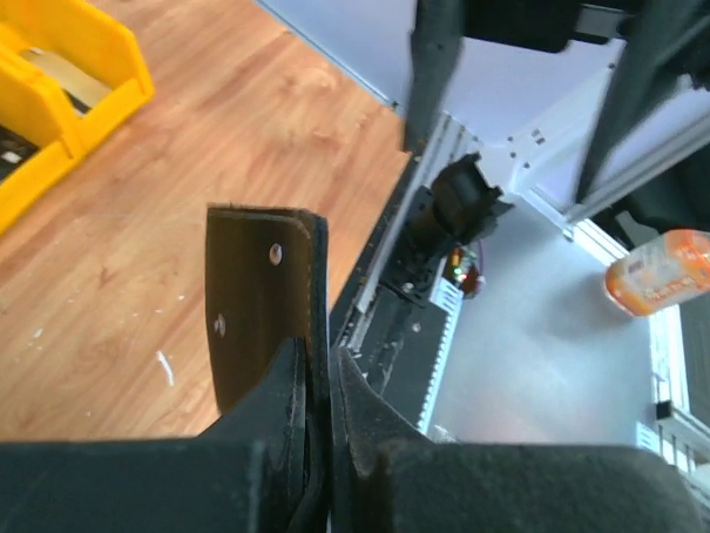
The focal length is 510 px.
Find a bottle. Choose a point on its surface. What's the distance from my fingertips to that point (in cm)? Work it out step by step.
Where the fingertips would meet: pixel (322, 350), depth ≈ 14.9 cm
Bottle: pixel (673, 269), depth ≈ 76.4 cm
Ahead = object depth - fingertip depth = 76.4 - 14.9 = 61.5 cm
Right of the fingertips ≈ 53.1 cm
Down from the fingertips ≈ -4.5 cm
Total distance = sqrt(ahead^2 + right^2 + down^2) = sqrt(61.5^2 + 53.1^2 + (-4.5)^2) = 81.4 cm
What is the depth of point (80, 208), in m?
0.48
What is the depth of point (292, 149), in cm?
65.1
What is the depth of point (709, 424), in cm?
242.3
